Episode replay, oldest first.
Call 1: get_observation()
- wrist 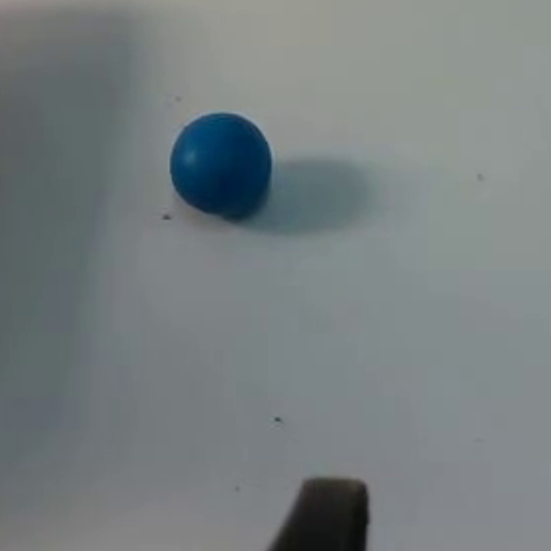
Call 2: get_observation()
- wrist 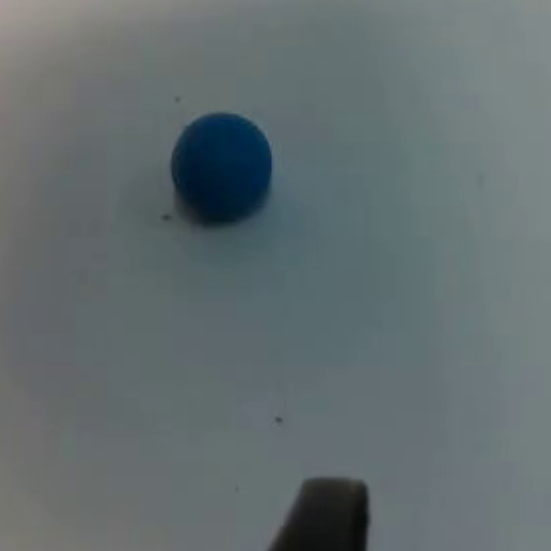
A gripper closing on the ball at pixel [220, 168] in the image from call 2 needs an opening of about 4.0 cm.
